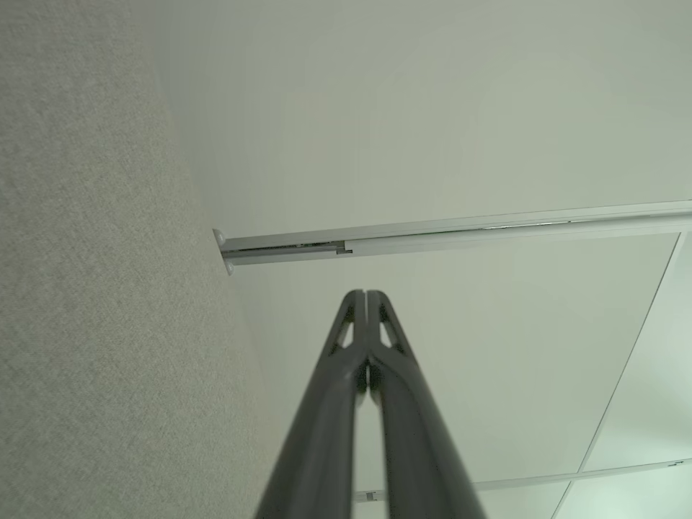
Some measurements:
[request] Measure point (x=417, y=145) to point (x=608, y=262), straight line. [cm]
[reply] A straight line from point (x=417, y=145) to point (x=608, y=262) would be 45.1 centimetres long.
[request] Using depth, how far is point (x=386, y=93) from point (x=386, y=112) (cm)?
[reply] Taking depth into account, point (x=386, y=93) and point (x=386, y=112) are 2.6 centimetres apart.
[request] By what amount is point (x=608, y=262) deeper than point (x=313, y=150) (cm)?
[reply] Along the optical axis, point (x=608, y=262) is offset behind point (x=313, y=150) by 8.8 centimetres.
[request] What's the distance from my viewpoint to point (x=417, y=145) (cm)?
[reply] In camera coordinates, point (x=417, y=145) has a depth of 54.8 centimetres.
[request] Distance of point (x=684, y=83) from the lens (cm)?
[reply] The range from the camera to point (x=684, y=83) is 49.2 centimetres.
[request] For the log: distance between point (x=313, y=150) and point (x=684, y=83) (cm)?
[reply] From point (x=313, y=150) to point (x=684, y=83) it is 58.1 centimetres.
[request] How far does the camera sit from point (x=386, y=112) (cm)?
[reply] The distance from the camera to point (x=386, y=112) comes out to 52.5 centimetres.
